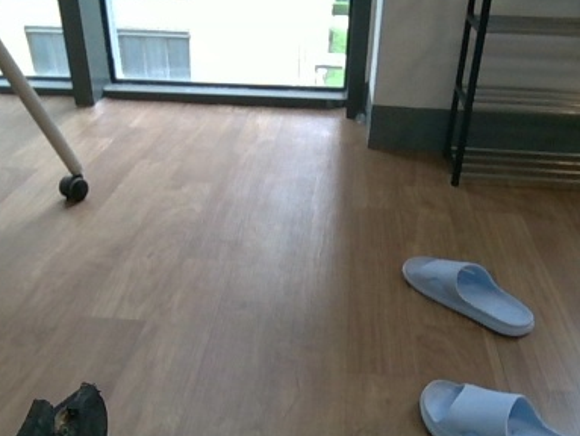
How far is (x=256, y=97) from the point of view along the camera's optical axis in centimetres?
197.9

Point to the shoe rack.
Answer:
[564, 99]

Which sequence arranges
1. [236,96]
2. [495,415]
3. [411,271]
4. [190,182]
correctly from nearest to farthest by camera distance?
[495,415] < [411,271] < [190,182] < [236,96]

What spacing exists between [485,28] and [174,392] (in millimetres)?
974

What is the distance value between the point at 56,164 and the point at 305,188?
644 mm

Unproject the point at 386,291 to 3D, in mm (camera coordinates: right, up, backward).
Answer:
(162, -124, -1006)

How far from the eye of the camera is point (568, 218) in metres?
1.259

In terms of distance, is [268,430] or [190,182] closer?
[268,430]

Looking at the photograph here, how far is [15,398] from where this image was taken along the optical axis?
0.775 metres

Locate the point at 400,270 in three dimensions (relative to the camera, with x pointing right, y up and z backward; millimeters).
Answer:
(197, -94, -1076)

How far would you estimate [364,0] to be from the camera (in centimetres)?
166.1

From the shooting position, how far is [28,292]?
3.304 ft

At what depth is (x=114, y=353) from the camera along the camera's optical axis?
2.817 ft

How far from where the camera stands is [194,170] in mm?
1496

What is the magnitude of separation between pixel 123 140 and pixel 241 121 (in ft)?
1.156

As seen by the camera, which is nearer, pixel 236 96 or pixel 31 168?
pixel 31 168

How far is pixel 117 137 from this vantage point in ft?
5.648

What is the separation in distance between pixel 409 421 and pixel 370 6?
1.230 meters
